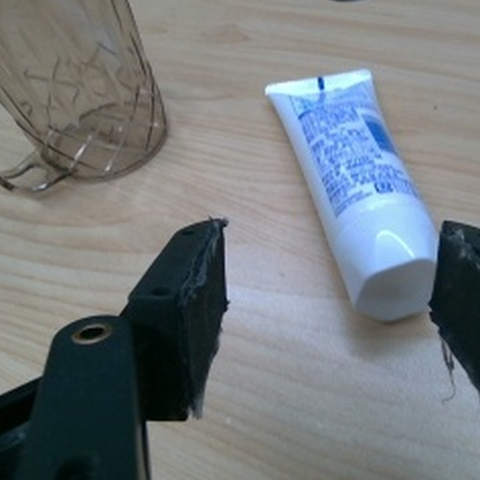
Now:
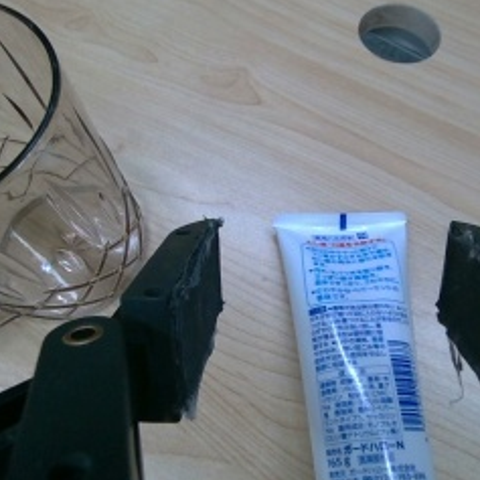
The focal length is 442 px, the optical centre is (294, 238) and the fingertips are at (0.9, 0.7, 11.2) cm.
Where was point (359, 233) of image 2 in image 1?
[336, 89]
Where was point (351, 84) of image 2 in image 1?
[317, 18]
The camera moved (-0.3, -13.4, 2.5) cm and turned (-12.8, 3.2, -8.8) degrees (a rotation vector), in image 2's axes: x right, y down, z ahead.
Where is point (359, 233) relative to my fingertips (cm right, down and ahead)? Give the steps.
Match in image 1: (336, 89)
Lens distortion: small
With the camera's turn undone = (336, 89) rotated by (12.8, -3.2, 8.8) degrees = (347, -23)
Shift in y = -23 - 233 = -256 px
Pixels from centre = -23 - 238 = -261 px
Depth = (focal length · move down - pixels from centre · move ahead) / shift = (442 · (-13.4) - (-261) · 2.5) / (-256) = (-5922.8 - (-652.5)) / (-256) = -5270.3 / (-256) = 20.6 cm
Right of the camera = (x - centre x) · depth / focal length = (359 - 294) · 20.6 / 442 = 3.0 cm
Down from the camera = (y - centre y) · depth / focal length = (233 - 238) · 20.6 / 442 = -0.2 cm
Offset = (right, down, depth) - fingertips = (3.0, -0.2, 20.6) - (0.9, 0.7, 11.2) = (2.1, -0.9, 9.4) cm
Between the fingers? no
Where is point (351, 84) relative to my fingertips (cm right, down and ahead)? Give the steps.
Match in image 1: (317, 18)
Lens distortion: small
With the camera's turn undone = (317, 18) rotated by (12.8, -3.2, 8.8) degrees = (341, -116)
Shift in y = -116 - 84 = -200 px
Pixels from centre = -116 - 238 = -354 px
Depth = (focal length · move down - pixels from centre · move ahead) / shift = (442 · (-13.4) - (-354) · 2.5) / (-200) = (-5922.8 - (-885)) / (-200) = -5037.8 / (-200) = 25.2 cm
Right of the camera = (x - centre x) · depth / focal length = (351 - 294) · 25.2 / 442 = 3.2 cm
Down from the camera = (y - centre y) · depth / focal length = (84 - 238) · 25.2 / 442 = -8.8 cm
Offset = (right, down, depth) - fingertips = (3.2, -8.8, 25.2) - (0.9, 0.7, 11.2) = (2.3, -9.5, 14.0) cm
Between the fingers? no
